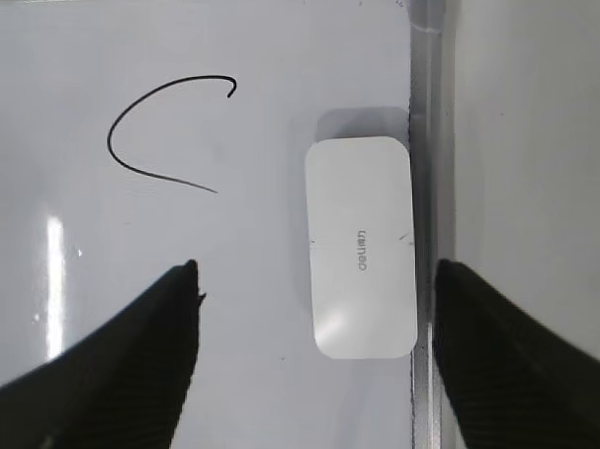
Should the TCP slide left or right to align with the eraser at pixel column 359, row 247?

right

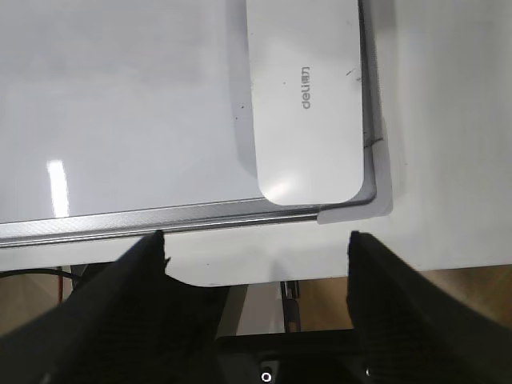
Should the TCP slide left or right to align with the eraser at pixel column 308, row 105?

right

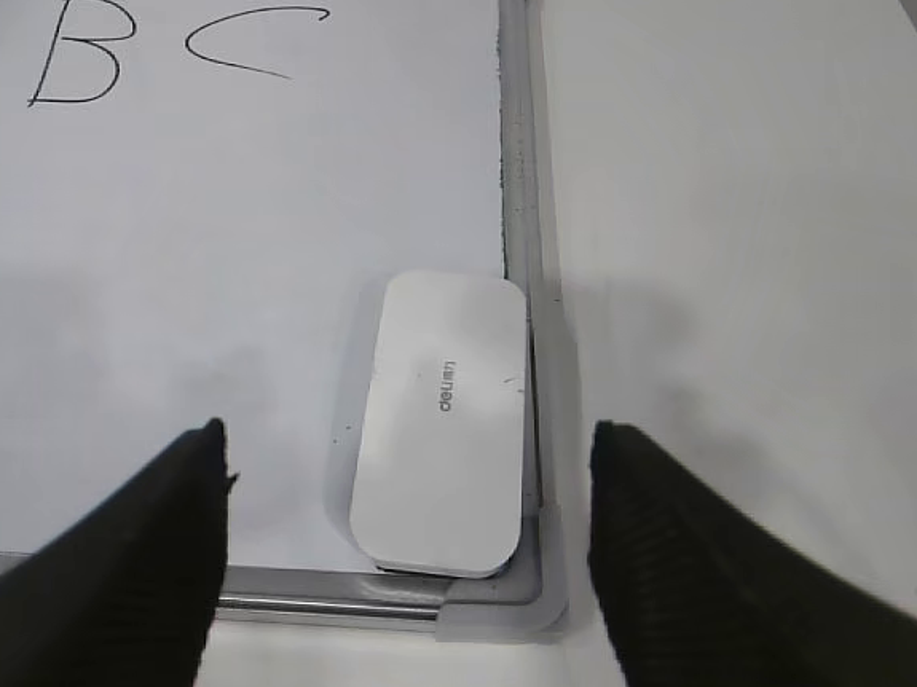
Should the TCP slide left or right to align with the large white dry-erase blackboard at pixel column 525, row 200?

right

